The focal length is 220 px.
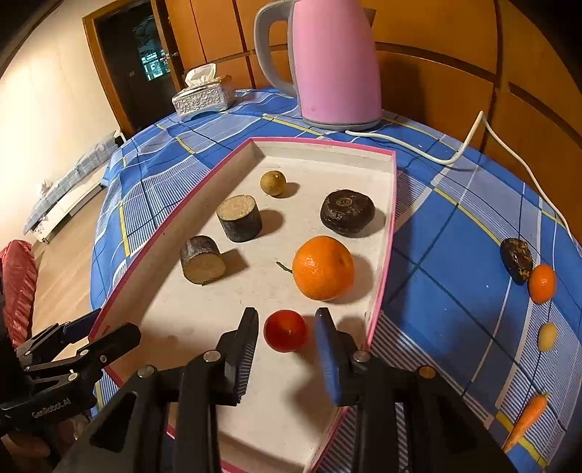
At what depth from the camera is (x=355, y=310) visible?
14.2 centimetres

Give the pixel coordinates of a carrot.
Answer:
[526,422]

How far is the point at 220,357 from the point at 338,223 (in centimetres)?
13.2

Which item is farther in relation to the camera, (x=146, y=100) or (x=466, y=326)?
(x=146, y=100)

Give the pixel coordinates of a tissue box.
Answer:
(204,95)

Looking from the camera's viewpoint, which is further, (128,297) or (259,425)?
(128,297)

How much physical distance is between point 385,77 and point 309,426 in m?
0.550

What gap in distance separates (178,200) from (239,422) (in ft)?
0.842

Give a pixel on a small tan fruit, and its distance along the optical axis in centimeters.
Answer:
(273, 183), 21.0 centimeters

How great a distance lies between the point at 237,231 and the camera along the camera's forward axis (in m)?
0.184

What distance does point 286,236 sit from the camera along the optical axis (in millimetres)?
191

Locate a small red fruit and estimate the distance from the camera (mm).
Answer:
[284, 330], 119 mm

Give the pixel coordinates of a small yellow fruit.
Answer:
(546,337)

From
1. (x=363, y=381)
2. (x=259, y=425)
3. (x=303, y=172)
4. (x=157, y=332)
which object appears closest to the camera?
(x=363, y=381)

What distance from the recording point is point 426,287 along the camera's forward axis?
148 mm

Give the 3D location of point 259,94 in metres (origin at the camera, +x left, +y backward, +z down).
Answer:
(0.082, -0.560, -0.495)

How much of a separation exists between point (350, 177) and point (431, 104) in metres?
0.296

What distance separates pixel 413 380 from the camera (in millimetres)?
63

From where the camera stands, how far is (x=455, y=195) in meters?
0.199

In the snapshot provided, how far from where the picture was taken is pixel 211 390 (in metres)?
0.061

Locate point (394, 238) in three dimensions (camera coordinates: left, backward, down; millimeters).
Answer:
(-93, -177, -13)

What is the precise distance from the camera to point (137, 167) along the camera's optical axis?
383mm

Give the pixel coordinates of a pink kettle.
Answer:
[335,62]
